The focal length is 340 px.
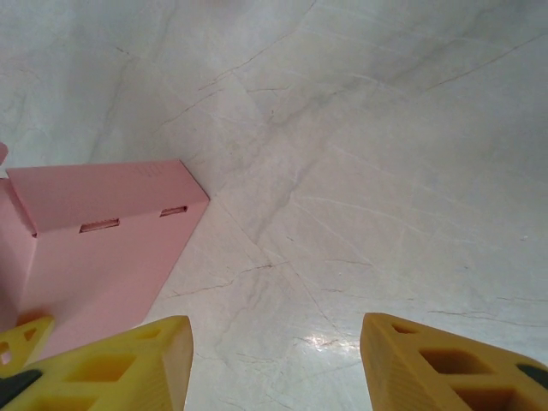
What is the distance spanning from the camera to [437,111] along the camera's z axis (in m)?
0.138

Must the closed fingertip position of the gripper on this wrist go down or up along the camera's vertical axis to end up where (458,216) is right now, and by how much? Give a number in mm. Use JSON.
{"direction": "up", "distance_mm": 31}

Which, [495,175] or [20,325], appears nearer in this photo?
[495,175]

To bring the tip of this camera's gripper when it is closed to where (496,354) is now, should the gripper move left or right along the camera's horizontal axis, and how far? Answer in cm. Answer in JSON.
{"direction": "right", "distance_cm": 4.3}

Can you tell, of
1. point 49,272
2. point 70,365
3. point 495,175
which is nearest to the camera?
point 70,365

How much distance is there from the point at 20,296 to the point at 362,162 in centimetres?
17.8

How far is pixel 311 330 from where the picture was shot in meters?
0.190

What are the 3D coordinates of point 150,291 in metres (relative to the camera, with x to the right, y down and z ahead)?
(-0.092, 0.065, 0.258)

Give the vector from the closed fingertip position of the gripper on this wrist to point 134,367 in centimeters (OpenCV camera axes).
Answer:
(-2.8, -0.4, -2.8)

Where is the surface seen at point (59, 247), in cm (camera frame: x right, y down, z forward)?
(-9.7, 1.9, 15.4)

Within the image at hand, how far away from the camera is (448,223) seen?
141 mm

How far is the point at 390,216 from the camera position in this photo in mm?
155

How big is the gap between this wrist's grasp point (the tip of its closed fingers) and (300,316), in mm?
106

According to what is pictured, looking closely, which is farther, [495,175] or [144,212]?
[144,212]

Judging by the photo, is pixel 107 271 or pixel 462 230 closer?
pixel 462 230

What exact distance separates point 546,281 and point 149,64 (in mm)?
256

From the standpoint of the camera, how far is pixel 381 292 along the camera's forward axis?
163mm

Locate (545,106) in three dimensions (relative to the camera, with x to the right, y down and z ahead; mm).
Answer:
(97, -35, 118)

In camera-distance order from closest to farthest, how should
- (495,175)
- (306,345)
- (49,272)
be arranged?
(495,175) < (49,272) < (306,345)

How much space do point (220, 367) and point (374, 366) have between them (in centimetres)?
18.8

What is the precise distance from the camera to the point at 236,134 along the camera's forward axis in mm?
201

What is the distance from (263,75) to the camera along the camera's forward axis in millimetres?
184

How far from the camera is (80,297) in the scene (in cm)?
19.5

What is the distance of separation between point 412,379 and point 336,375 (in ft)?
0.456

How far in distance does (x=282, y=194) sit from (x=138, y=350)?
0.128 metres

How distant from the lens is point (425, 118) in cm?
14.1

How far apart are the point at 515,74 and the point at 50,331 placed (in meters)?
0.247
